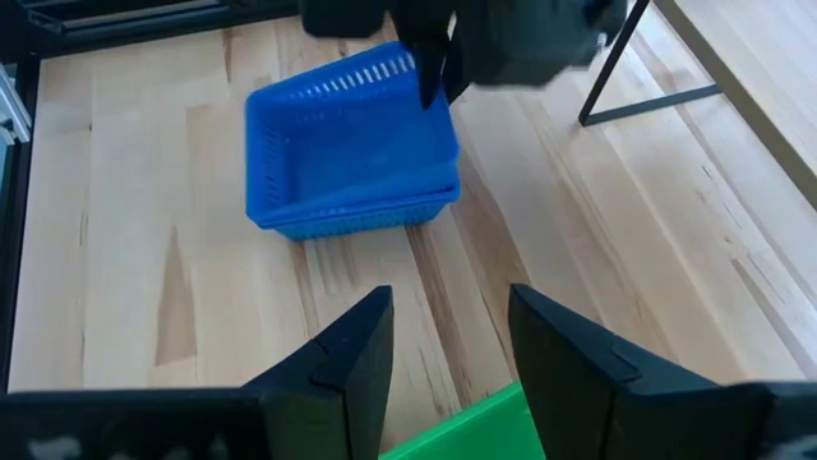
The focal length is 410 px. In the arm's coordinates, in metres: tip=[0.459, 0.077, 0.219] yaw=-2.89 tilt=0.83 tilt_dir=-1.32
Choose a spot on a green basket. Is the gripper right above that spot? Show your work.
Green basket: pixel (489, 433)
Spot straight below the gripper: (431, 391)
Offset right in the image ≈ 0.041 m
Offset up in the image ≈ -0.028 m
Image right, in the arm's axes = (cos(yaw), sin(yaw)) = (cos(-2.89), sin(-2.89)) = (-0.969, -0.249)
Image up, in the arm's axes = (-sin(yaw), cos(yaw)) = (0.249, -0.969)
Move = offset right * image right + offset up * image up = 0.041 * (-0.969, -0.249) + (-0.028) * (0.249, -0.969) = (-0.047, 0.017) m
New position = tip + move = (0.459, 0.077) + (-0.047, 0.017) = (0.412, 0.094) m
Length of the move = sqrt((-0.047)^2 + 0.017^2) = 0.050 m
Lined up (within 0.02 m)? 0.050 >= 0.02, so no
